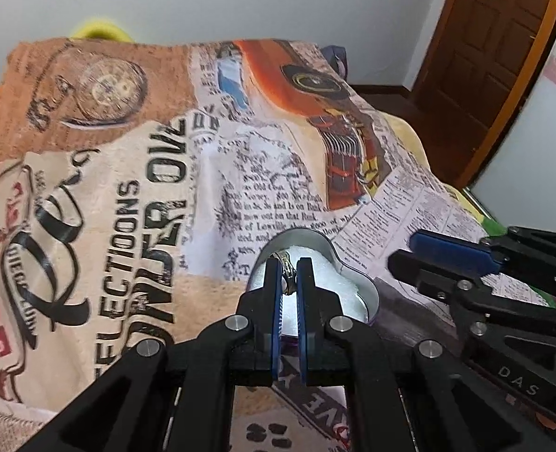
range to the spot at column 216, row 204 - 24.2 centimetres
the spot at column 414, row 351 depth value - 6.9 centimetres
depth excess of the spot at column 502, row 198 over the spot at column 230, row 362 - 90.8 centimetres
